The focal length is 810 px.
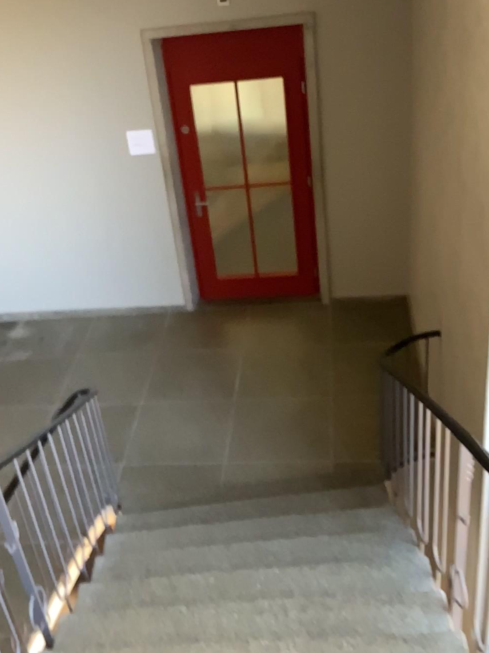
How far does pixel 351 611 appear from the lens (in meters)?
3.24

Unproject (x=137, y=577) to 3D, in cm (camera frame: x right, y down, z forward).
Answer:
(-50, 116, 378)

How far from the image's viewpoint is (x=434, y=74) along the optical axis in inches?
182

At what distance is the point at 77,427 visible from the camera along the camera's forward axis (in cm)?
425

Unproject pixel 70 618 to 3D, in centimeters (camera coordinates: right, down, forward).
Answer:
(-72, 121, 339)

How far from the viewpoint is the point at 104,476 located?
4418 millimetres

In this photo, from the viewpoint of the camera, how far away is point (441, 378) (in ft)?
13.8

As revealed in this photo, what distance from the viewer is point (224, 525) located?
4361 millimetres

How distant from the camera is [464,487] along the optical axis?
3822mm

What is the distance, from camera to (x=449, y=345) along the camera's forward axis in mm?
3946

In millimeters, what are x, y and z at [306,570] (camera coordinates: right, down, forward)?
(280, 1100, 3690)

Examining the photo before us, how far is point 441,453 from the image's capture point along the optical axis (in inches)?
149
